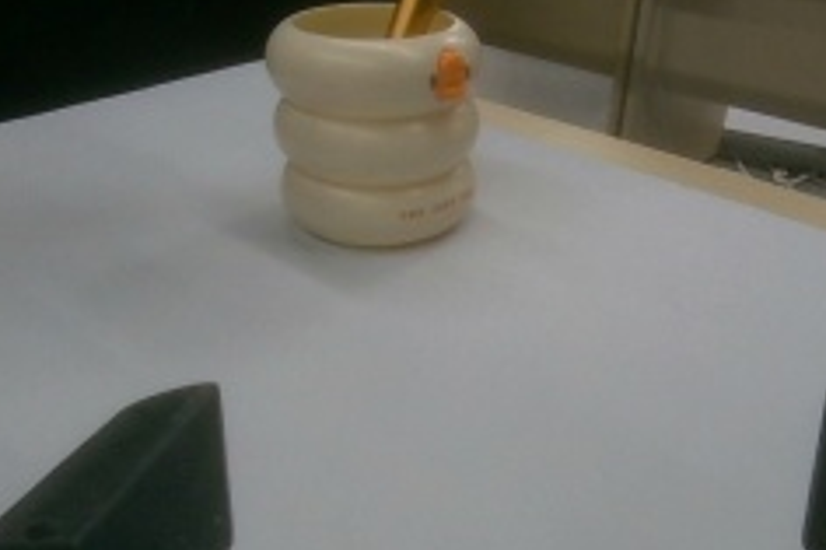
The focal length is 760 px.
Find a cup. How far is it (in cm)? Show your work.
Position in the image: (379, 117)
Opposite edges: (274, 124), (477, 124)
Apparent span = 477 - 274 = 203 px
Real span ≈ 9.9 cm
Depth = focal length * real span / apparent span = 760 * 9.9 / 203 = 37.1 cm
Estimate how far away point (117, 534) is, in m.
0.071
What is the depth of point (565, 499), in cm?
25.3
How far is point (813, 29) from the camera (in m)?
1.481
